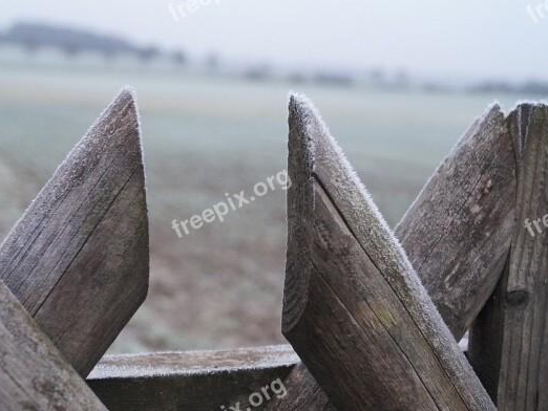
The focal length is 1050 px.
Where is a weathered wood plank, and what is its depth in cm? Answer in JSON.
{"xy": [85, 240], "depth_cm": 73.6}
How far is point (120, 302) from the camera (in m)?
0.748
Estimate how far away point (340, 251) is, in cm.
72.5
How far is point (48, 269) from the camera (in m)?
0.732
